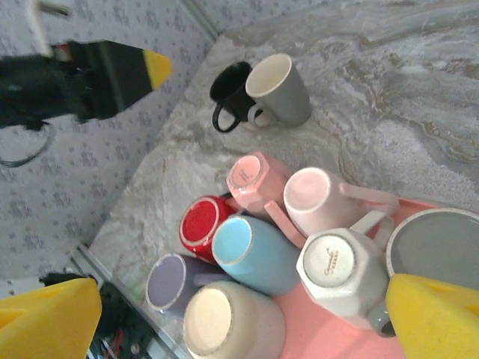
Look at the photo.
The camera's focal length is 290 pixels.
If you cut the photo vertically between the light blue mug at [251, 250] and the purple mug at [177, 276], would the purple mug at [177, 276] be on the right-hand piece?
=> No
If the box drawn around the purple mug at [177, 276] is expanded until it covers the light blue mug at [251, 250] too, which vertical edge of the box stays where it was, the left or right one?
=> Left
